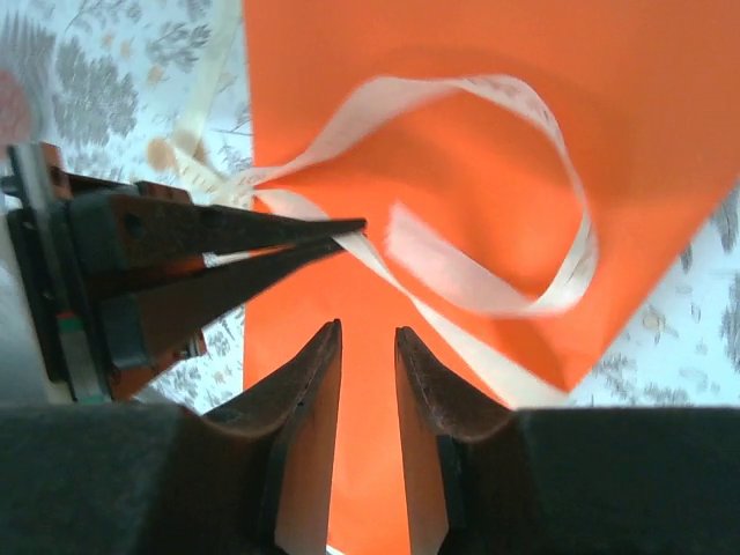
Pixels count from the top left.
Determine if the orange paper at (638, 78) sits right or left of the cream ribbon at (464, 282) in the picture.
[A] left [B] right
B
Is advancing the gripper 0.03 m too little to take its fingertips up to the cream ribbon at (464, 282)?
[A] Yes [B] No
A
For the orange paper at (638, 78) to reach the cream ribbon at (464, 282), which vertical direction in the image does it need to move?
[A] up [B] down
B
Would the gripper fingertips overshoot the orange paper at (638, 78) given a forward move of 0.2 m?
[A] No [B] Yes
B
